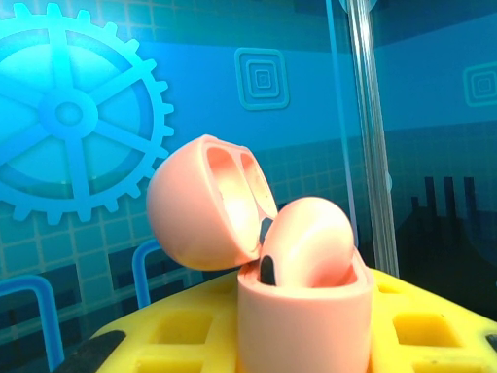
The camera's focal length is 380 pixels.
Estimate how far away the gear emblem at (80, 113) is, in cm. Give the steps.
True size ≈ 28.5 cm
Endpoints: (80, 11), (80, 219)
Apparent size = 219 - 11 = 208 px
Depth = focal length * true size / apparent size = 380 * 28.5 / 208 = 52.1 cm
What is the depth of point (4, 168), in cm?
45.6
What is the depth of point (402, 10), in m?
0.806
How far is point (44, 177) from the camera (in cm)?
48.3
